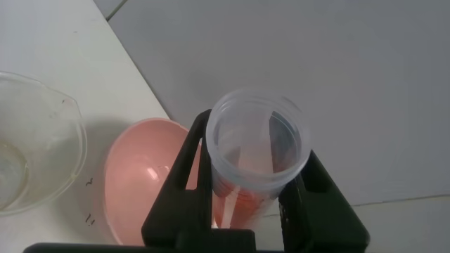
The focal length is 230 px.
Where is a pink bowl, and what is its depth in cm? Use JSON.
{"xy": [145, 147], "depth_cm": 27.6}
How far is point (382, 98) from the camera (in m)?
0.250
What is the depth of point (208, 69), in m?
0.309
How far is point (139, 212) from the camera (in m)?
0.268
